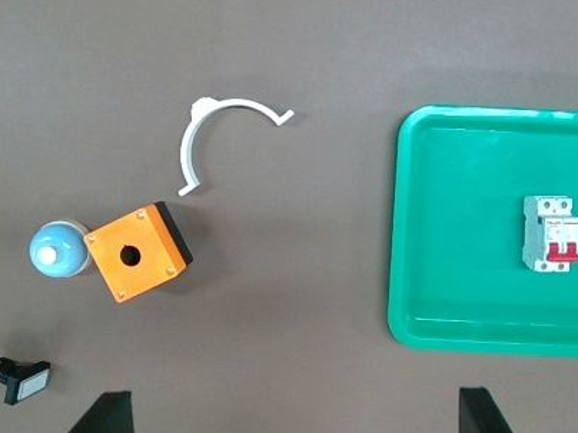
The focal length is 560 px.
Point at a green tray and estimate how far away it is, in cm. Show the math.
Position in the image: (444, 310)
Opposite edges: (547, 354), (559, 112)
Span in pixels = √((559 - 547)² + (354 - 112)²) = 242 px
True span ≈ 25.9 cm
Depth = focal length · true span / span in pixels = 560 · 25.9 / 242 = 59.9 cm
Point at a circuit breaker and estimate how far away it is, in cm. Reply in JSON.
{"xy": [551, 233], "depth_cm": 54.1}
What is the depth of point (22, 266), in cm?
63.0
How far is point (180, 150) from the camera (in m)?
0.608
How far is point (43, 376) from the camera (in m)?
0.631
